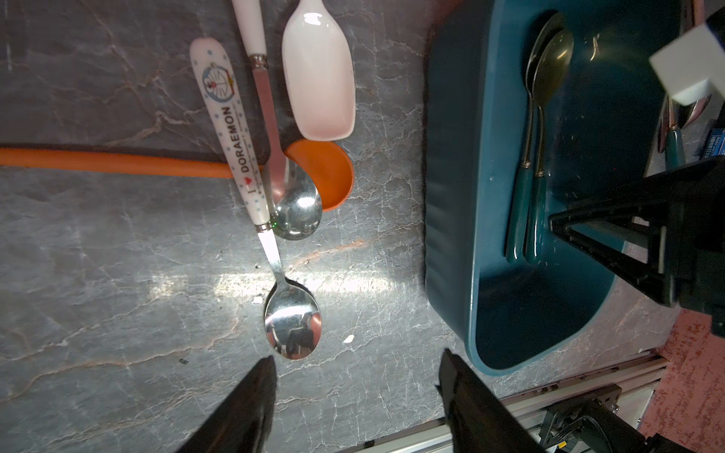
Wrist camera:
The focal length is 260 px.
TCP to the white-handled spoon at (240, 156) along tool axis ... 62 mm
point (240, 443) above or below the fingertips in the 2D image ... below
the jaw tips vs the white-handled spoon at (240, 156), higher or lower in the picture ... lower
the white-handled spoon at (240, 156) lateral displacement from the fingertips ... 58 mm left
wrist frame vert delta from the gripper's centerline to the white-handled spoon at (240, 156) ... 60 mm up
